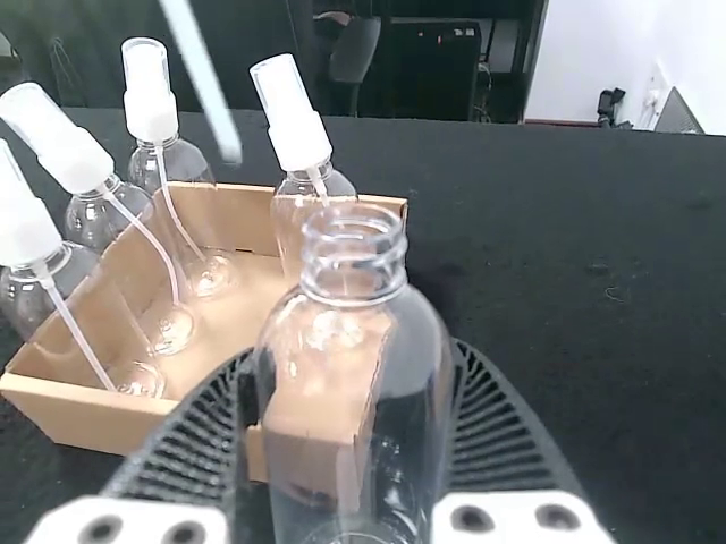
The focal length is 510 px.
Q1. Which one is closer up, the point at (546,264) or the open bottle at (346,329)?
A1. The open bottle at (346,329), by the look of it.

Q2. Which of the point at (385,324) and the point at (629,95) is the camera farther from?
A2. The point at (629,95) is more distant.

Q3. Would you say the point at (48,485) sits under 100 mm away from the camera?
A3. no

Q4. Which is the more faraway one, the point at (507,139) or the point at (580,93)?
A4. My answer is the point at (580,93).

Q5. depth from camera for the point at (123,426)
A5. Depth: 212 mm.

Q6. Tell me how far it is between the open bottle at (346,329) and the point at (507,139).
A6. ~342 mm

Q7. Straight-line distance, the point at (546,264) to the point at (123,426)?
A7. About 240 mm apart.

